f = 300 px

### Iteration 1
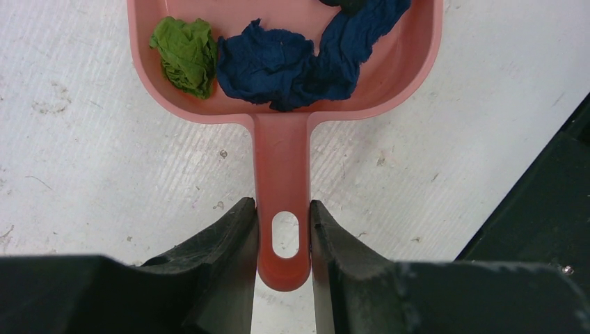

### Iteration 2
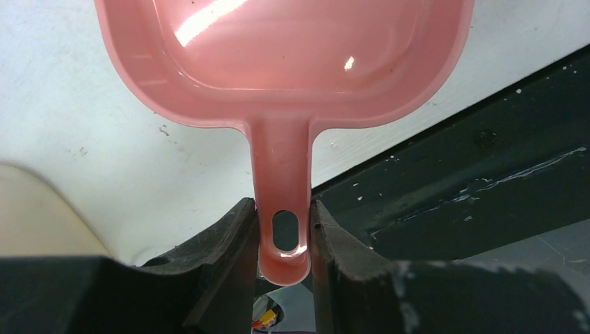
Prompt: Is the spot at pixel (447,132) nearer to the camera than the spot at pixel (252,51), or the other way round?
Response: spot at pixel (252,51)

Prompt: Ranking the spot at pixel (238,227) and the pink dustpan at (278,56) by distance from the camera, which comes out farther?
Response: pink dustpan at (278,56)

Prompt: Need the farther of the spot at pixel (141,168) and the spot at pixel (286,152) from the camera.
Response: spot at pixel (141,168)

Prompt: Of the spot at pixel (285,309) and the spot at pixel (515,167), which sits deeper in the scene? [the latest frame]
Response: spot at pixel (285,309)

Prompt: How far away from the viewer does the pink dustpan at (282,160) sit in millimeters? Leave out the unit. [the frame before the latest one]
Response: 136

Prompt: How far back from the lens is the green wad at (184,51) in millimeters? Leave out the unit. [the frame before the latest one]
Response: 139

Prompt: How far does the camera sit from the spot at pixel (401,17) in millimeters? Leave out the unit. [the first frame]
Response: 143

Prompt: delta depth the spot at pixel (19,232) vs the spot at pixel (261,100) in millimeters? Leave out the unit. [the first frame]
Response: 62

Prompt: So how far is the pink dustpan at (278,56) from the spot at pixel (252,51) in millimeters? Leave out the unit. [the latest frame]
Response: 12

